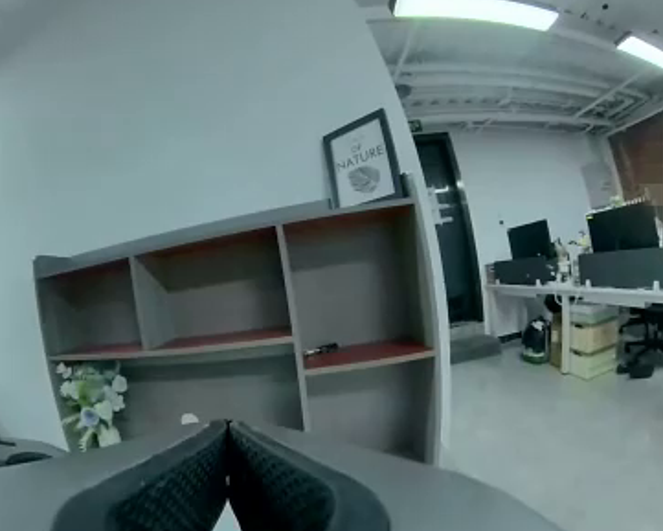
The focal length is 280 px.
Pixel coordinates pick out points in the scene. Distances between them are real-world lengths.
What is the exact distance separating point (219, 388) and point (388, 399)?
40.5 cm

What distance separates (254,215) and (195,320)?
28.7cm

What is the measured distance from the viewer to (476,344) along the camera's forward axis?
326.6 centimetres

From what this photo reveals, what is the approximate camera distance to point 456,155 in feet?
11.49

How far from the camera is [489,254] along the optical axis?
3440 millimetres

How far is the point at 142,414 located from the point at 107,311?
0.30 meters

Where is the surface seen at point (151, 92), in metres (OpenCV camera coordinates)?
(-0.462, -0.509, 0.603)

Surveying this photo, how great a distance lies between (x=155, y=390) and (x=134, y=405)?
0.09m

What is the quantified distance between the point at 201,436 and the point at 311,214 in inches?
17.79

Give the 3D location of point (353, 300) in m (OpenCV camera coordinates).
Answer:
(0.050, 0.077, 0.637)

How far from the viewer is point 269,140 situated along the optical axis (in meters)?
0.63

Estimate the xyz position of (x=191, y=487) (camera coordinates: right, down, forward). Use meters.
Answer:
(-0.038, 0.070, 0.063)

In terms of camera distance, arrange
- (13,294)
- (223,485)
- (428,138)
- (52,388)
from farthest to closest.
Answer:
(428,138) > (13,294) > (52,388) > (223,485)

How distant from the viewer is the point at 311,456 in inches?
2.80

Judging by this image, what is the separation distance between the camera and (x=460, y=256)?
11.557ft

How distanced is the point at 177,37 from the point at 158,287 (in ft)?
2.48

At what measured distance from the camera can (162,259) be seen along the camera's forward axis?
0.57 metres

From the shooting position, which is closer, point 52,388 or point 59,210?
point 52,388

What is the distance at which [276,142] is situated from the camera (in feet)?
2.08

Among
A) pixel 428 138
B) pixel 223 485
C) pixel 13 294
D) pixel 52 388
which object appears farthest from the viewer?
pixel 428 138

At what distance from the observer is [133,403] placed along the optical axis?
0.55m

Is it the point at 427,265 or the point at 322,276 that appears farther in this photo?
the point at 322,276
